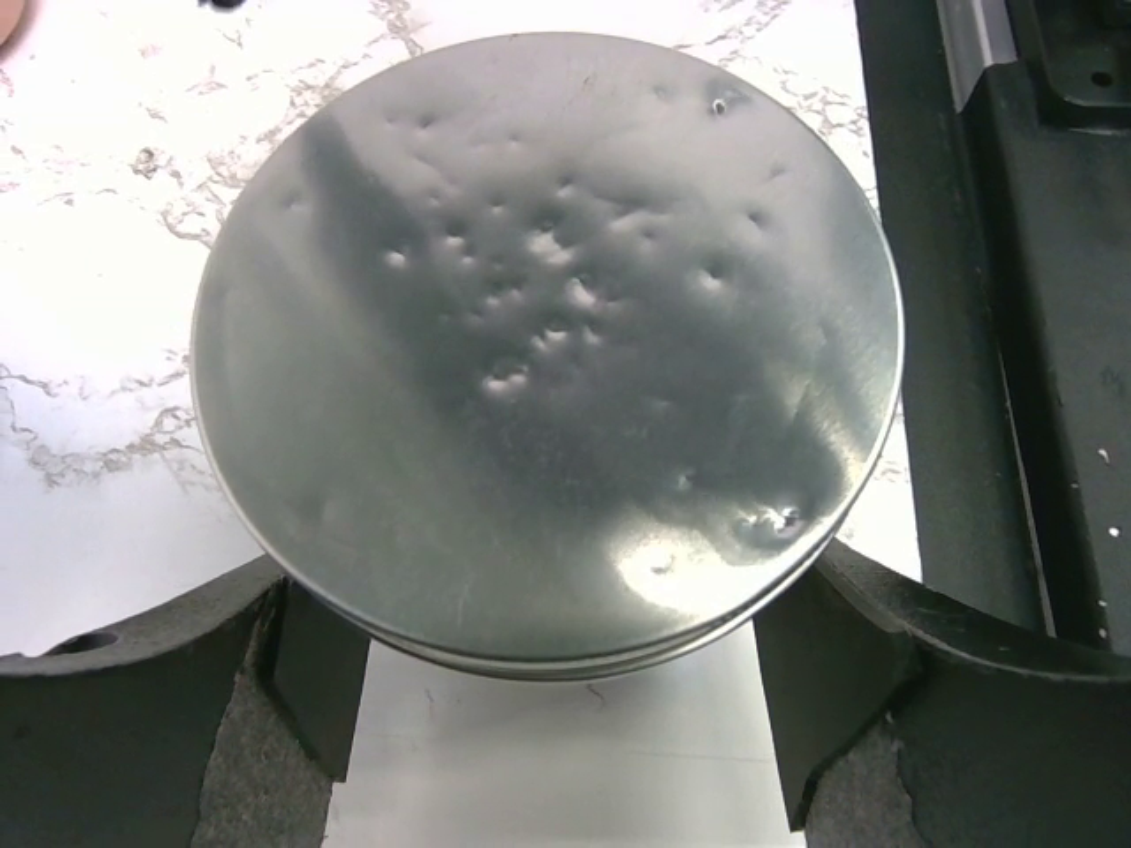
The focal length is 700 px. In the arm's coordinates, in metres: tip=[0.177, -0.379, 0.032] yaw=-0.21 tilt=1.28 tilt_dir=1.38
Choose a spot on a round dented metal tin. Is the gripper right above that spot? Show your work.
Round dented metal tin: at (548, 331)
Spot straight below the gripper: (568, 513)
Offset right in the image ≈ 0.005 m, after correcting for the viewing angle (in raw pixels, the point is left of the landing spot)
Offset up in the image ≈ -0.002 m
Image right, in the arm's axes = (cos(yaw), sin(yaw)) = (cos(-0.21), sin(-0.21)) = (0.978, -0.208)
Image up, in the arm's axes = (-sin(yaw), cos(yaw)) = (0.208, 0.978)
Move = offset right × image right + offset up × image up = 0.005 × (0.978, -0.208) + (-0.002) × (0.208, 0.978) = (0.004, -0.003) m
Goal = tip + move = (0.177, -0.379) + (0.004, -0.003) = (0.181, -0.382) m
Length of the move = √(0.004² + (-0.003)²) = 0.005 m
Lined up (within 0.02 m)? 0.005 < 0.02, so yes
